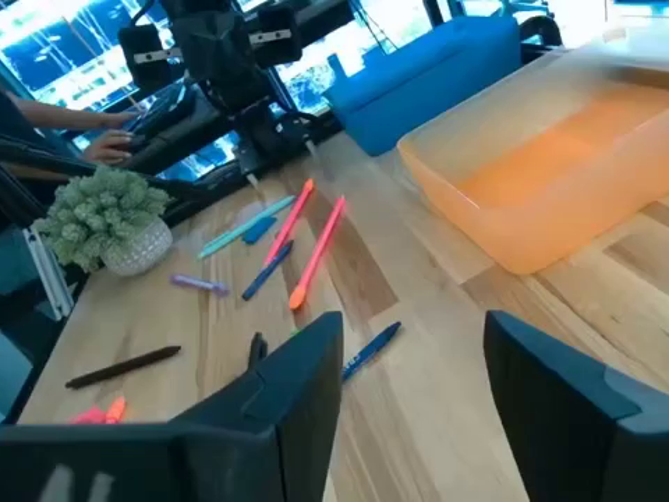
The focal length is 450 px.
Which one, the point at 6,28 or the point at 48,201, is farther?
the point at 6,28

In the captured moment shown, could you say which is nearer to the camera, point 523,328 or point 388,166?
point 523,328

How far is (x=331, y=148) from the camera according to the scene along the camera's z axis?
0.70 m

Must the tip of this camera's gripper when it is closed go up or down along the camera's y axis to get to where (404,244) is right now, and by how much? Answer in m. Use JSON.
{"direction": "up", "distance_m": 0.025}

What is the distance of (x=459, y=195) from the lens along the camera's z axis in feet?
1.04

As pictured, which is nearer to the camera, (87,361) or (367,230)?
(367,230)

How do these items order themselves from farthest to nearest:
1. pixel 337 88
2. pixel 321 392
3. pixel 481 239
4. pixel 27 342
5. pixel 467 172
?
pixel 27 342
pixel 337 88
pixel 467 172
pixel 481 239
pixel 321 392

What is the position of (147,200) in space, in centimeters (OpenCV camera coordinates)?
(-24.8, -6.8, 62.6)

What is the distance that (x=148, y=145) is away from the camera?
1095mm

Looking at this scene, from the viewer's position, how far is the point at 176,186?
73.2 centimetres

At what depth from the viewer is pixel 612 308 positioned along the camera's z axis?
0.26 metres

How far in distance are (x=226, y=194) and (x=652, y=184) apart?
2.021 ft

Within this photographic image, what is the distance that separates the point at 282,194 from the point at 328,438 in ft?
1.90

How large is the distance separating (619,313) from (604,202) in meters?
0.08

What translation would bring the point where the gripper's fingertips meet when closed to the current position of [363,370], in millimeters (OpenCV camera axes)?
(0, 65, 209)

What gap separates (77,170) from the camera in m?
0.69

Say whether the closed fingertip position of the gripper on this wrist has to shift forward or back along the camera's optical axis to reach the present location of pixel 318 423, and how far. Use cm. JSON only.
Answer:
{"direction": "back", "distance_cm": 2.9}

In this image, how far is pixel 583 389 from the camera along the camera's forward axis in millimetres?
64

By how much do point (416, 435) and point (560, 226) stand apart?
0.16m

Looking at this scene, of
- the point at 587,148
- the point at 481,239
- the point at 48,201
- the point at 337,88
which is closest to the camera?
the point at 481,239

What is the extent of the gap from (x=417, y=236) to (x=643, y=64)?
0.28 m

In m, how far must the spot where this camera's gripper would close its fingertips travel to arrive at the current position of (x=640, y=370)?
0.18

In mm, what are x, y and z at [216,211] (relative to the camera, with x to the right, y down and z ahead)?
(-181, -62, 723)

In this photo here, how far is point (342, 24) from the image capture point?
3.551 feet

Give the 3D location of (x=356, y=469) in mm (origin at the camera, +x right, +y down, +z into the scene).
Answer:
(13, 126, 260)

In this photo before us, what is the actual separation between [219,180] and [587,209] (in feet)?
1.97

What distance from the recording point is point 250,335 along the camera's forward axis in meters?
0.42
